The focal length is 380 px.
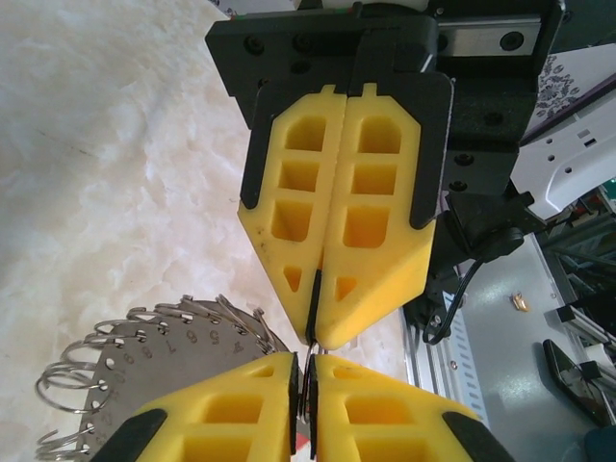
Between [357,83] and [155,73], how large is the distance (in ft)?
0.980

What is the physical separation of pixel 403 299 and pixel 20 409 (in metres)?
0.180

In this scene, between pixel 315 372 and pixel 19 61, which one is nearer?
pixel 315 372

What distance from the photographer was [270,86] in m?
0.108

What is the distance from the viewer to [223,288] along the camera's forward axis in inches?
10.74

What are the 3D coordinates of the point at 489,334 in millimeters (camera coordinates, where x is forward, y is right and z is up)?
(503, 251, -134)

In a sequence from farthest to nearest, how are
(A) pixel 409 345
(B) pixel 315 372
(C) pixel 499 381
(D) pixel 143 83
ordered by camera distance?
(C) pixel 499 381 > (A) pixel 409 345 > (D) pixel 143 83 > (B) pixel 315 372

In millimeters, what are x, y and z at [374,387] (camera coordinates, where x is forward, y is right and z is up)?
(73, 14, -30)

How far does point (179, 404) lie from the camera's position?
6.6 cm

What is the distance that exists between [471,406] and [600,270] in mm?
3676

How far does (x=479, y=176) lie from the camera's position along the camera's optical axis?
0.141 meters

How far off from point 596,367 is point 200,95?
78.5cm

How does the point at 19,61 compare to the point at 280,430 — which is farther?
the point at 19,61

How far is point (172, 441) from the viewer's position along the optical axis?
5.7cm

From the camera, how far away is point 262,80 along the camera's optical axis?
128mm

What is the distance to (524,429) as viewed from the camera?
1.453ft

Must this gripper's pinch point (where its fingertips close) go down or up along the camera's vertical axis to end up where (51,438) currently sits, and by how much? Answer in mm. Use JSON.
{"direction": "down", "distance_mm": 60}

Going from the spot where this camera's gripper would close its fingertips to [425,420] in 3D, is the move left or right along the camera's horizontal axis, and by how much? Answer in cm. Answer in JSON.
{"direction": "right", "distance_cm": 2.0}

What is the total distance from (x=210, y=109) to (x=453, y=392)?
0.375 metres

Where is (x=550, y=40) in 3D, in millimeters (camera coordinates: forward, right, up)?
(106, 70, 55)

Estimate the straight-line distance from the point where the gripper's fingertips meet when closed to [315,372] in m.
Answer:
0.014

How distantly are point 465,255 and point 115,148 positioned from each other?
13.83 inches

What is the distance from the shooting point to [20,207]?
0.692 feet

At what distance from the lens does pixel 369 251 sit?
0.296 feet

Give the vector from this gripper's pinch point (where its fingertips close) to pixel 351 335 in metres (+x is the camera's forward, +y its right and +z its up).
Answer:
(0.005, 0.012, 0.008)

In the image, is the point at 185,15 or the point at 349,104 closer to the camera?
the point at 349,104

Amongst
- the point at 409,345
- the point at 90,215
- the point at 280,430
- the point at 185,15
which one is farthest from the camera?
the point at 185,15
